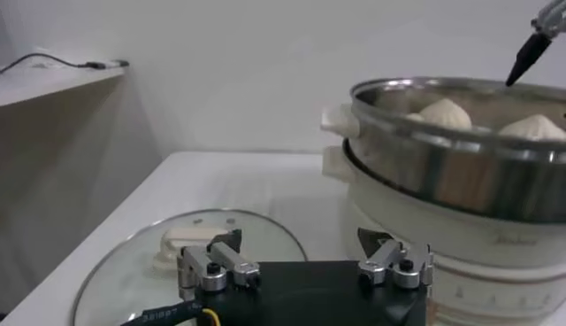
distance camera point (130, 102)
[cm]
70.7
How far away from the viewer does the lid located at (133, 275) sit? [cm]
38.1
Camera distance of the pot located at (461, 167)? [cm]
24.0
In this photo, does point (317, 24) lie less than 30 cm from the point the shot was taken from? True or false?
False.
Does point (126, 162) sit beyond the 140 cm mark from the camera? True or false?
False.
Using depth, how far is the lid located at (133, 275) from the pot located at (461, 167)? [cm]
40.2
